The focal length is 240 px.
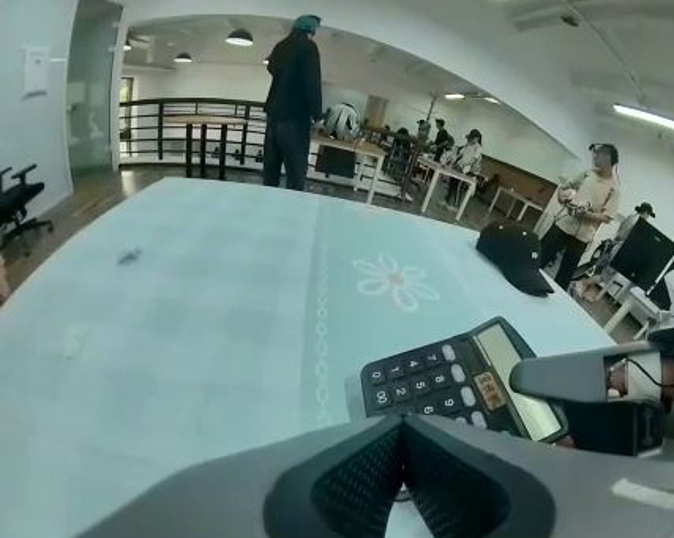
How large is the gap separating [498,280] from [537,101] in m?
4.653

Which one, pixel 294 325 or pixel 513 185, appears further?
pixel 513 185

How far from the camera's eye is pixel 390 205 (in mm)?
3300

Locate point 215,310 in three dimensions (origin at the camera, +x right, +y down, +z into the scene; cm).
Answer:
(-13.9, 4.3, 26.7)

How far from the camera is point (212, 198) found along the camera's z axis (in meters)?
0.547

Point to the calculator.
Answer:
(452, 381)

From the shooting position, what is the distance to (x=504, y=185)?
16.147 ft

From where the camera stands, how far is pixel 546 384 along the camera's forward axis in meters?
0.103

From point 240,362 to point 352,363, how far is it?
109 mm

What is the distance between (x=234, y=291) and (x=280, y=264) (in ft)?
0.279

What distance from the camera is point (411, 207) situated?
346.2 centimetres

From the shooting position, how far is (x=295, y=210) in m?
0.553

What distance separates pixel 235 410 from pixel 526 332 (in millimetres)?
432

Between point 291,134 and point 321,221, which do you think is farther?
point 291,134

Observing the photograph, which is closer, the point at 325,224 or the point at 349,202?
the point at 325,224

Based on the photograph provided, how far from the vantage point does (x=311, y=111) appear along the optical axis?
1766mm

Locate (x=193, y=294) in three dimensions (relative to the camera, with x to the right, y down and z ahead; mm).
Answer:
(-175, 27, 283)

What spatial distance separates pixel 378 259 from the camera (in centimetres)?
42.7
